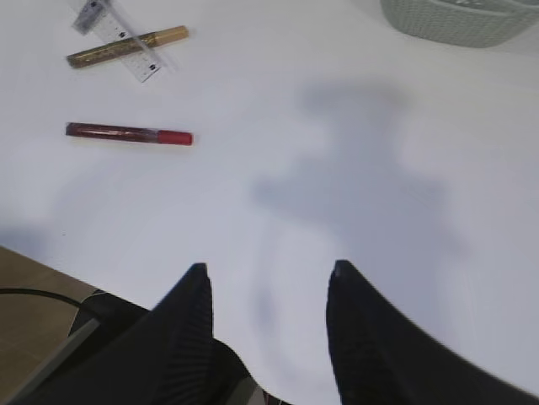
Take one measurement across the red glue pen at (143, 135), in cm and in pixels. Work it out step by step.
Actual span ≈ 13.3 cm
Opposite edges: (65, 129), (193, 139)
Span in pixels = sqrt((193 - 65)^2 + (139 - 129)^2) = 128 px
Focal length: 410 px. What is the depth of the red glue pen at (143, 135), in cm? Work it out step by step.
Depth = focal length * actual span / span in pixels = 410 * 13.3 / 128 = 42.6 cm
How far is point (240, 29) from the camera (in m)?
0.439
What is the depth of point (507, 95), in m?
0.398
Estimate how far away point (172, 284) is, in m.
0.395
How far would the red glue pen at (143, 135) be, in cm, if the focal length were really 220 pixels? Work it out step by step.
Depth = focal length * actual span / span in pixels = 220 * 13.3 / 128 = 22.9 cm
